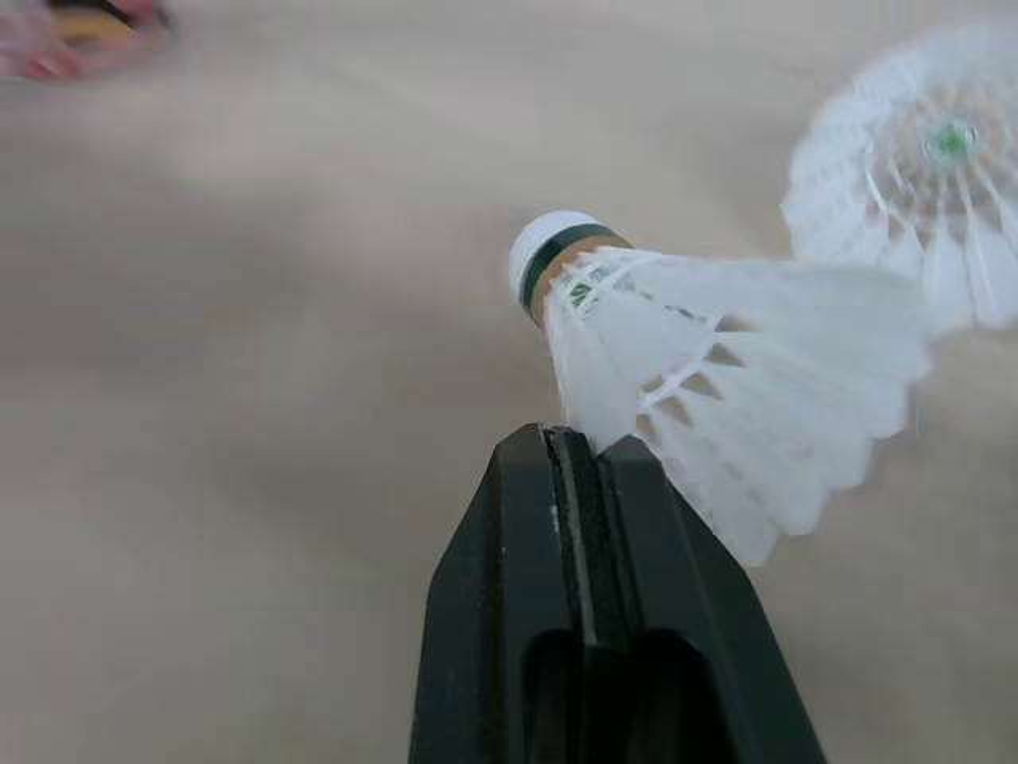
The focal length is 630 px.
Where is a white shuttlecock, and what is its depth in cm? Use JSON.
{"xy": [757, 373], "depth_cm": 11.5}
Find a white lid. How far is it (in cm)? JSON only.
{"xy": [560, 222], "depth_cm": 14.8}
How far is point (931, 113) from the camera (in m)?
0.15
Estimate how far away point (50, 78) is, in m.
0.23
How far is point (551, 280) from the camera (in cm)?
13.4
